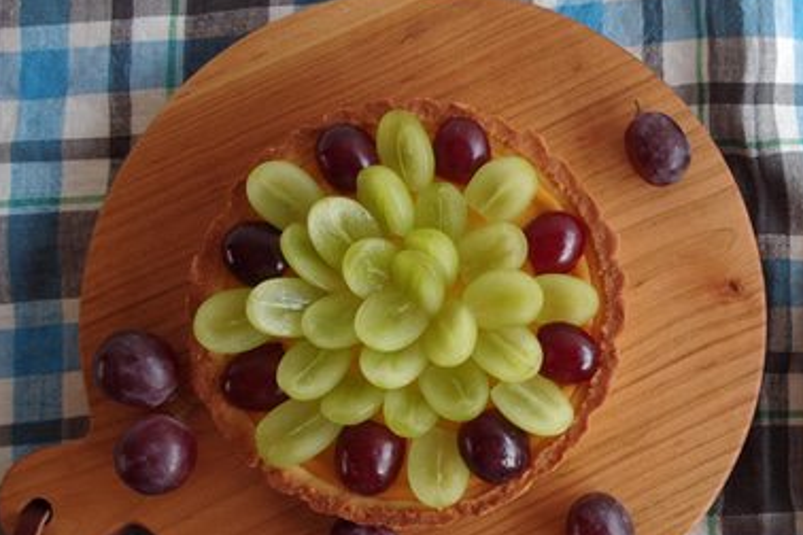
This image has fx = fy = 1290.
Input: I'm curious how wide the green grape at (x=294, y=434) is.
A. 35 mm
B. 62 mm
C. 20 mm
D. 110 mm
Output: C
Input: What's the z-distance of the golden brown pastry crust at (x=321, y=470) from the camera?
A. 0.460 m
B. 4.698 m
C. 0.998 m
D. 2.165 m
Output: A
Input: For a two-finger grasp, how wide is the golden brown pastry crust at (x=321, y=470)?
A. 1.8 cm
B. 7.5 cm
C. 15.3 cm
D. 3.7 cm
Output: C
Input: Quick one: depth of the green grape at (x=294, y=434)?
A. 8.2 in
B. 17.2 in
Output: B
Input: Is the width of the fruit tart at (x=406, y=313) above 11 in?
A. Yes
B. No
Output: B
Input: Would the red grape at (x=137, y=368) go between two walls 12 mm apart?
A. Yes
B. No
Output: B
